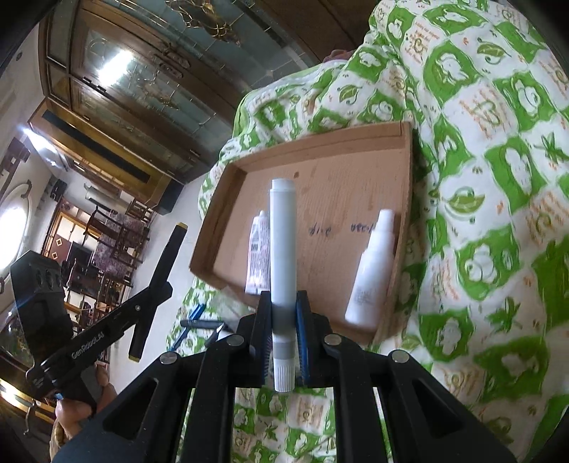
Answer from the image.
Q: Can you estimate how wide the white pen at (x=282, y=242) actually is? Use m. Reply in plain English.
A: The breadth of the white pen at (x=282, y=242) is about 0.013 m.
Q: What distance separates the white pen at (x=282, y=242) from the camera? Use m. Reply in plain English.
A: Measured from the camera, the white pen at (x=282, y=242) is 0.105 m away.
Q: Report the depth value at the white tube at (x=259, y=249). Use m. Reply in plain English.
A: Seen from the camera, the white tube at (x=259, y=249) lies at a depth of 0.274 m.
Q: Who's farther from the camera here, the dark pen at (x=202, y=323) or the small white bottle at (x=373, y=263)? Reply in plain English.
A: As for the dark pen at (x=202, y=323) and the small white bottle at (x=373, y=263), the farther away is the dark pen.
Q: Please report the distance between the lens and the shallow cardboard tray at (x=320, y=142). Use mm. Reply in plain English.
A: Measured from the camera, the shallow cardboard tray at (x=320, y=142) is 252 mm away.
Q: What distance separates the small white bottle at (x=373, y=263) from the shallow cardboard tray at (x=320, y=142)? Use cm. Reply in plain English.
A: Measured in 3D, the distance from the small white bottle at (x=373, y=263) to the shallow cardboard tray at (x=320, y=142) is 16.8 cm.
